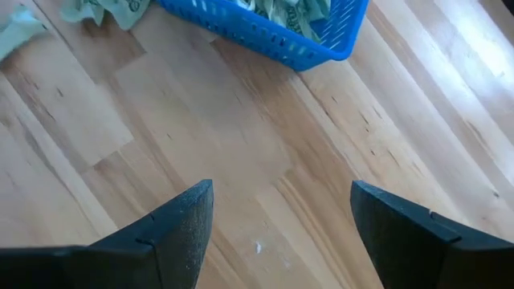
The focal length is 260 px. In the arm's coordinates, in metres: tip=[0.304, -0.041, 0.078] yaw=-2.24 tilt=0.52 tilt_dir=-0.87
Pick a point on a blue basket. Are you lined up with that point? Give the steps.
Blue basket: at (230, 21)
Spot straight below the gripper: (261, 187)
Error right in the picture ≈ -0.025 m
Error up in the picture ≈ 0.108 m
Picture right, in the arm's axes = (cos(yaw), sin(yaw)) = (cos(-2.24), sin(-2.24)) = (-0.620, -0.784)
Picture up, in the arm's axes = (-sin(yaw), cos(yaw)) = (0.784, -0.620)
Move = error right × picture right + error up × picture up = -0.025 × (-0.620, -0.784) + 0.108 × (0.784, -0.620) = (0.100, -0.047) m
Goal = tip + move = (0.304, -0.041) + (0.100, -0.047) = (0.404, -0.088) m
Length of the move = √(0.100² + (-0.047)²) = 0.110 m
Lined up (within 0.02 m)? 0.110 ≥ 0.02, so no
